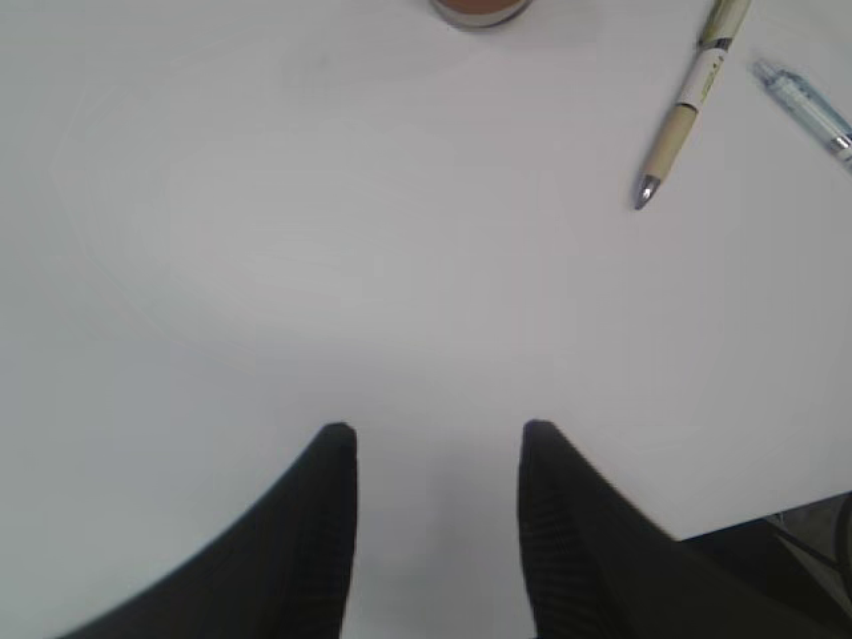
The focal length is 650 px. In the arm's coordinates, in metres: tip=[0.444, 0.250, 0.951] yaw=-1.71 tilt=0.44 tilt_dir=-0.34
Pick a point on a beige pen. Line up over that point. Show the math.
Beige pen: pixel (670, 136)
Where the gripper would land: (395, 387)
Offset right in the picture ≈ 0.130 m
Offset up in the picture ≈ 0.122 m
Picture right, in the arm's axes = (cos(yaw), sin(yaw)) = (cos(-1.71), sin(-1.71)) = (-0.139, -0.990)
Picture up, in the arm's axes = (-sin(yaw), cos(yaw)) = (0.990, -0.139)
Move = offset right · picture right + offset up · picture up = 0.130 · (-0.139, -0.990) + 0.122 · (0.990, -0.139) = (0.103, -0.146) m
New position = tip + move = (0.444, 0.250) + (0.103, -0.146) = (0.547, 0.104) m
Length of the move = √(0.103² + (-0.146)²) = 0.179 m
Lined up to begin with (within 0.02 m)? 0.179 ≥ 0.02, so no
